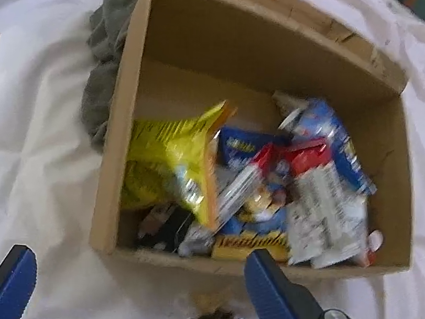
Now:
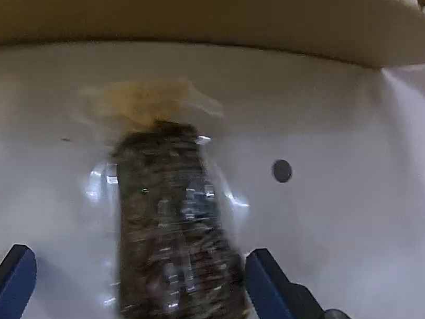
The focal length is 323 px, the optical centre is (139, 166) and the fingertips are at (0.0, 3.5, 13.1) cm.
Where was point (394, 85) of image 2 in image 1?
[347, 282]
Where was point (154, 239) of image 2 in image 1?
out of view
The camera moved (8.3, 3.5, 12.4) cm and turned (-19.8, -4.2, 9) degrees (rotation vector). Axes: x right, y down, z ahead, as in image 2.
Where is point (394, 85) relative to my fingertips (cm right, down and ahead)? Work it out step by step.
In image 1: (347, 282)
Lens distortion: too large to triangulate
Depth ≈ 15.3 cm
Right of the camera ≈ 16.3 cm
Down from the camera ≈ -5.2 cm
Offset = (right, down, depth) - fingertips = (16.3, -5.2, 15.3) - (0.0, 3.5, 13.1) = (16.3, -8.7, 2.2) cm
Between the fingers? no
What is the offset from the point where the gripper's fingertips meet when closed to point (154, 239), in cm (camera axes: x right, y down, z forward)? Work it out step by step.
In image 1: out of view, so can't triangulate
Depth ≈ 11.1 cm
Right of the camera = (x - centre x) · depth / focal length = (154 - 139) · 11.1 / 323 = 0.5 cm
Down from the camera = (y - centre y) · depth / focal length = (239 - 166) · 11.1 / 323 = 2.5 cm
Offset = (right, down, depth) - fingertips = (0.5, 2.5, 11.1) - (0.0, 3.5, 13.1) = (0.5, -1.0, -2.0) cm
Between the fingers? maybe
